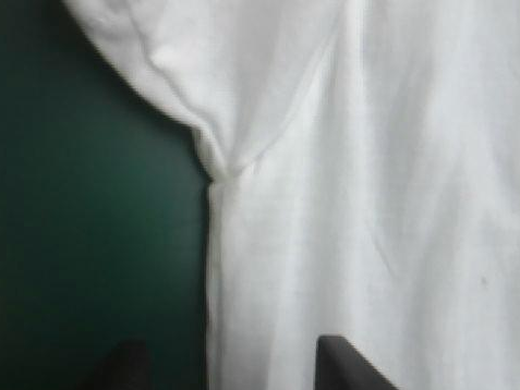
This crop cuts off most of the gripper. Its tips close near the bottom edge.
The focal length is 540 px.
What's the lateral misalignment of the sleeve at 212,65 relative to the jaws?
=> left by 0.6 cm
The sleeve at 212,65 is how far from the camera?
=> approximately 14.5 cm
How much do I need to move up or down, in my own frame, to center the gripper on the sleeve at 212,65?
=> up by 6.3 cm
